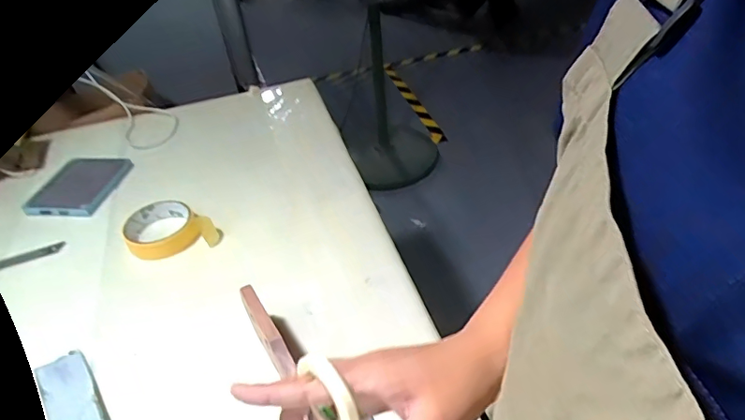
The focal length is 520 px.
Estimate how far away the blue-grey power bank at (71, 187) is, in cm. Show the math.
Edge pixels: (23, 209), (132, 163)
True size ≈ 16.6 cm
Apparent size = √((132 - 23)² + (209 - 163)²) = 118 px
Depth = focal length × true size / apparent size = 520 × 16.6 / 118 = 73.2 cm
